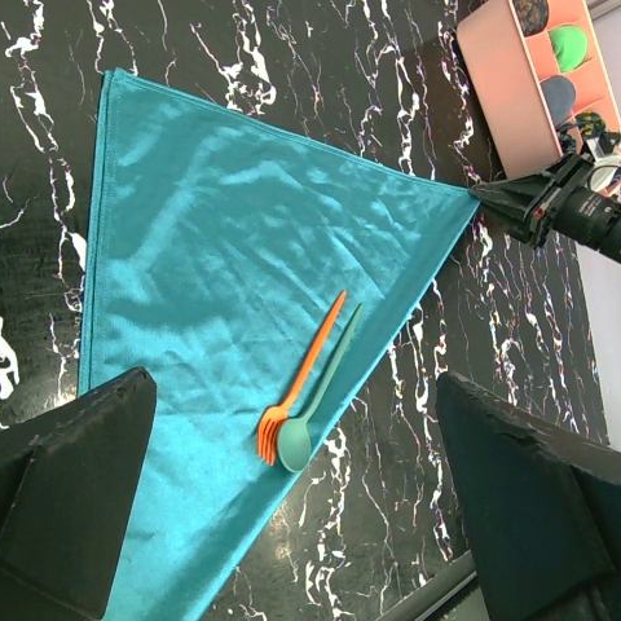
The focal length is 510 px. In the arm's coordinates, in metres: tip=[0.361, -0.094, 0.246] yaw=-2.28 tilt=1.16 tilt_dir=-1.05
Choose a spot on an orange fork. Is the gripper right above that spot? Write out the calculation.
Orange fork: pixel (274, 414)
Going straight down, the gripper lands at: (83, 392)
Offset right in the image ≈ 0.151 m
Offset up in the image ≈ -0.014 m
Image right, in the arm's axes = (cos(yaw), sin(yaw)) = (cos(-2.28), sin(-2.28)) = (-0.651, -0.759)
Image up, in the arm's axes = (-sin(yaw), cos(yaw)) = (0.759, -0.651)
Move = offset right · image right + offset up · image up = 0.151 · (-0.651, -0.759) + (-0.014) · (0.759, -0.651) = (-0.109, -0.105) m
Goal = tip + move = (0.361, -0.094) + (-0.109, -0.105) = (0.252, -0.199) m
Distance to move = √((-0.109)² + (-0.105)²) = 0.151 m
Lined up (within 0.02 m)? 0.151 ≥ 0.02, so no
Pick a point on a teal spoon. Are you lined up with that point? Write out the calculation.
Teal spoon: pixel (293, 439)
Going straight down, the gripper lands at: (83, 392)
Offset right in the image ≈ 0.168 m
Offset up in the image ≈ -0.034 m
Image right, in the arm's axes = (cos(yaw), sin(yaw)) = (cos(-2.28), sin(-2.28)) = (-0.651, -0.759)
Image up, in the arm's axes = (-sin(yaw), cos(yaw)) = (0.759, -0.651)
Move = offset right · image right + offset up · image up = 0.168 · (-0.651, -0.759) + (-0.034) · (0.759, -0.651) = (-0.135, -0.105) m
Goal = tip + move = (0.361, -0.094) + (-0.135, -0.105) = (0.226, -0.199) m
Distance to move = √((-0.135)² + (-0.105)²) = 0.171 m
Lined up (within 0.02 m)? 0.171 ≥ 0.02, so no
